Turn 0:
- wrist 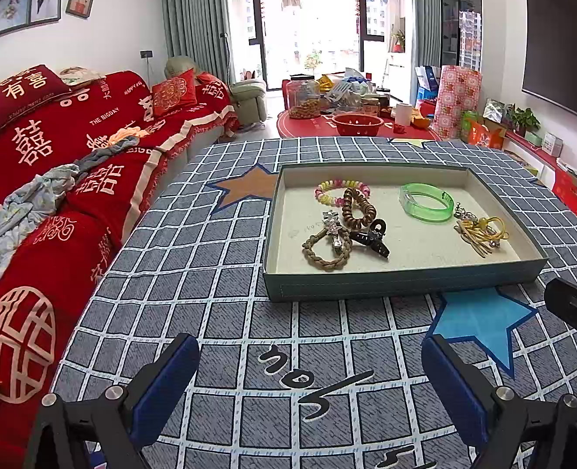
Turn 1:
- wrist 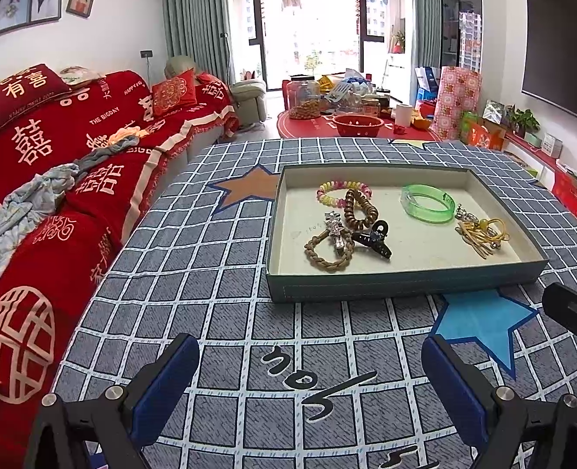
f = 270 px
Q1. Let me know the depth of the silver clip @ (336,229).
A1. 276 mm

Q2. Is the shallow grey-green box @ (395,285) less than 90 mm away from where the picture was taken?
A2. no

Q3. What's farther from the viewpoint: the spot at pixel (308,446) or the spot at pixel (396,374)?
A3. the spot at pixel (396,374)

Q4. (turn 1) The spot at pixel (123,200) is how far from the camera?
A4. 870 mm

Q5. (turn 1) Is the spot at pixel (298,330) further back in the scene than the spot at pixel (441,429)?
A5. yes

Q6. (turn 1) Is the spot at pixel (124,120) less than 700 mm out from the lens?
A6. no

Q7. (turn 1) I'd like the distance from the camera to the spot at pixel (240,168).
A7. 471 mm

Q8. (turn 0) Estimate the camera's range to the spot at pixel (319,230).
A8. 294 mm

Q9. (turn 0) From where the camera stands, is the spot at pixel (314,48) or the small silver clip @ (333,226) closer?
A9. the small silver clip @ (333,226)

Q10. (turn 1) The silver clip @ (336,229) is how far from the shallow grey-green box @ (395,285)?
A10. 94 mm

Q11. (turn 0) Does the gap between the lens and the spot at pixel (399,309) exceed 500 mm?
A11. no

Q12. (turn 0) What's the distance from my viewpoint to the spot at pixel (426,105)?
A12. 2321 mm

